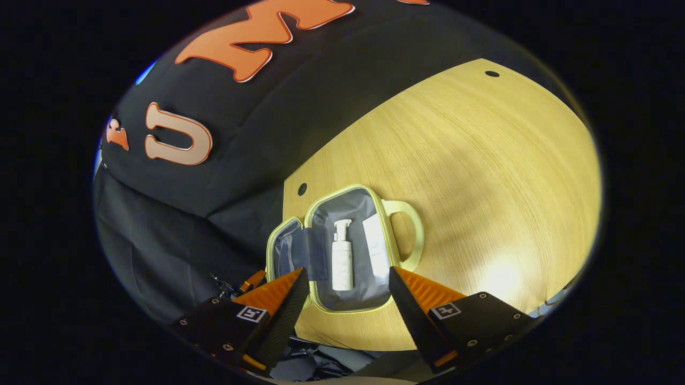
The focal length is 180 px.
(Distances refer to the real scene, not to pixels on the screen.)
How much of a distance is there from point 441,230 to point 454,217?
37 mm

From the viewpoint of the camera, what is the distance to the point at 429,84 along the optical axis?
0.39 meters

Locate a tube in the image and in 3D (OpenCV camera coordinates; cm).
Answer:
[376, 251], at (6.6, 12.1, 31.7)

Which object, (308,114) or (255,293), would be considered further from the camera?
(308,114)

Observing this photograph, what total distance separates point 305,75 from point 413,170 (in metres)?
0.38

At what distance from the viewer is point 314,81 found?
13.54 inches

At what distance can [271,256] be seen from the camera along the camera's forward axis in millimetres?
492

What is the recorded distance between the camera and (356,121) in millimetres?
550

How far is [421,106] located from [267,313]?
559 millimetres

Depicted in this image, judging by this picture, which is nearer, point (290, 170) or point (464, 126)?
point (464, 126)

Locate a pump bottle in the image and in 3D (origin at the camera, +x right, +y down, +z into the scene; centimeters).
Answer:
[342,259], at (0.0, 15.3, 34.8)

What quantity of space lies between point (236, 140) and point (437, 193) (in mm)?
569

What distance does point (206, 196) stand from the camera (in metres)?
0.56

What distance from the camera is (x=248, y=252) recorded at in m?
0.86

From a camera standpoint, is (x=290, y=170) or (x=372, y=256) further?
(x=290, y=170)

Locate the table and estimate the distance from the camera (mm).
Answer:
(481, 176), 249 mm

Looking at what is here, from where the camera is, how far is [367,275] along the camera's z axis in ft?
1.07

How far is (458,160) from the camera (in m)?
0.29

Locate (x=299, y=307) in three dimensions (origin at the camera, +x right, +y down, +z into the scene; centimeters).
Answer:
(-3.4, 9.9, 10.6)

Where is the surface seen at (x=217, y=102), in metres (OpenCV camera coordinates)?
(-0.328, -0.280, 0.291)
